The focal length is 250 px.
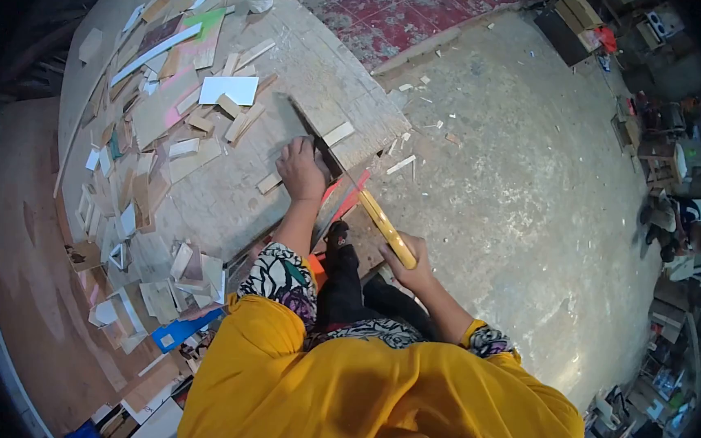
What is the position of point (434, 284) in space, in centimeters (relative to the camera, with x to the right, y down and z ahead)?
(13.6, 10.6, 38.0)

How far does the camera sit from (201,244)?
491 millimetres

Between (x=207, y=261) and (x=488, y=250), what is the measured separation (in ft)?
4.144

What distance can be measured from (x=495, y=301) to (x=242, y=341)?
140.1 centimetres

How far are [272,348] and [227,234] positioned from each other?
0.332 meters

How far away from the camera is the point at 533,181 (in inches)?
45.16

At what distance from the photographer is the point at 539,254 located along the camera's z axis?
118.9 centimetres

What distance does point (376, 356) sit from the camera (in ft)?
0.887

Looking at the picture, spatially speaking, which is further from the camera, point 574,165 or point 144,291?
point 574,165

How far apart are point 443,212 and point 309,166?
3.006 ft

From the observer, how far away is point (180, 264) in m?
0.453

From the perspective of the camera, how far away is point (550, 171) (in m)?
1.149

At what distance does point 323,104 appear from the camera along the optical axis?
47.1 centimetres

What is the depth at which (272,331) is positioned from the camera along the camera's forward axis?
253mm

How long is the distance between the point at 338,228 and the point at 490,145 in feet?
2.993

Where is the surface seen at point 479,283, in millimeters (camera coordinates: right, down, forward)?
(702, 349, 1205)

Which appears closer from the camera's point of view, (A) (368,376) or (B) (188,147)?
(A) (368,376)

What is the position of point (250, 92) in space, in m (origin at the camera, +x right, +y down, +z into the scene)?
(-0.212, -0.270, 0.455)

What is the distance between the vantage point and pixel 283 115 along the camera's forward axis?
477mm

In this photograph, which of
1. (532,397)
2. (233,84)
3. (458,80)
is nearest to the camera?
(532,397)

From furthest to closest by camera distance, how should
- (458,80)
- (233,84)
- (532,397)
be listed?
(458,80) → (233,84) → (532,397)

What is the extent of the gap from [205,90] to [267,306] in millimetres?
484

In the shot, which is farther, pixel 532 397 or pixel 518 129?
pixel 518 129
